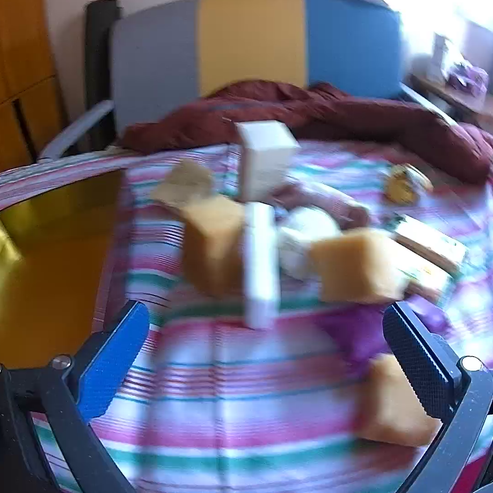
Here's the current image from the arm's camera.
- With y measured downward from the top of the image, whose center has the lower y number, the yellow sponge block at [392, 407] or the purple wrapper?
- The purple wrapper
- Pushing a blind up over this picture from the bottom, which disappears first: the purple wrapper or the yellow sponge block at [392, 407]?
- The yellow sponge block
